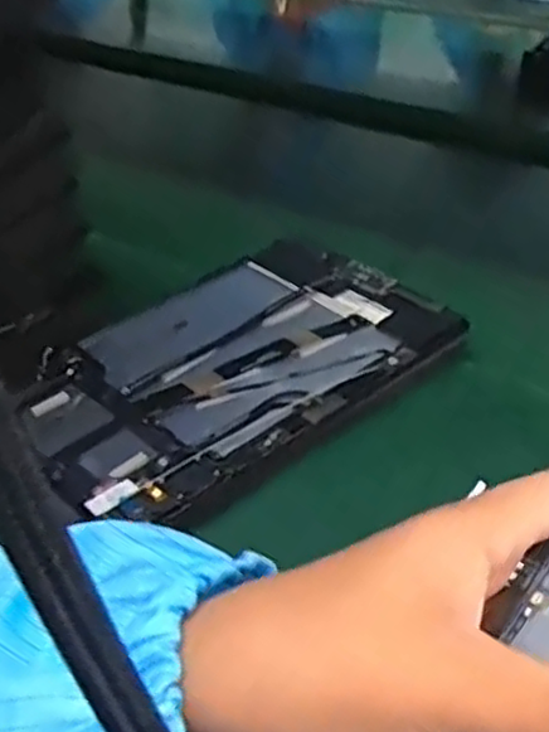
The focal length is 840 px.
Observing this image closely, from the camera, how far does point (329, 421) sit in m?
0.424

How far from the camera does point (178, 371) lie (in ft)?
1.519

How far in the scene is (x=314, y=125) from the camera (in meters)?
1.326

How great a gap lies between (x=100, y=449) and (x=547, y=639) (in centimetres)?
26.8

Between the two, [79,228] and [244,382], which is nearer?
[244,382]

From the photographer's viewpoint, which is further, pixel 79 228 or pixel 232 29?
pixel 232 29

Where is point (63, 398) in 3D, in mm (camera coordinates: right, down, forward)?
(-113, 19, 451)

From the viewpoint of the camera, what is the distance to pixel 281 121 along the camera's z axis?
4.315 feet

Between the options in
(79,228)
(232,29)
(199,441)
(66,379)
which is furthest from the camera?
(232,29)

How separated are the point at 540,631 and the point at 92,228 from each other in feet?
1.311

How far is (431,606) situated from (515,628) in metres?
0.033

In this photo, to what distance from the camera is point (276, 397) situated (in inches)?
17.09

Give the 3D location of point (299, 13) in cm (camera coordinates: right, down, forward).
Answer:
(4.5, -62.7, 156.2)

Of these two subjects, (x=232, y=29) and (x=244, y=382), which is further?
(x=232, y=29)

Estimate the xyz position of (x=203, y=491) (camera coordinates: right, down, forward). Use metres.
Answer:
(-0.033, 0.060, 0.391)

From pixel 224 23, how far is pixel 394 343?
4.802 ft

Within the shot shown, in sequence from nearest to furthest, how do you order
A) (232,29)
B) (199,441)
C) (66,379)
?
(199,441) → (66,379) → (232,29)

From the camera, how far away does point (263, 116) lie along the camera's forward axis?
4.326ft

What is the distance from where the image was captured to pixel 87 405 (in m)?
0.441

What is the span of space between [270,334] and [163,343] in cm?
6.2

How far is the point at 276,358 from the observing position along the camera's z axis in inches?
18.23

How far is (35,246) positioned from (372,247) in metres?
0.863

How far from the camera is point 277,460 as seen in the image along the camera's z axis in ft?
1.353
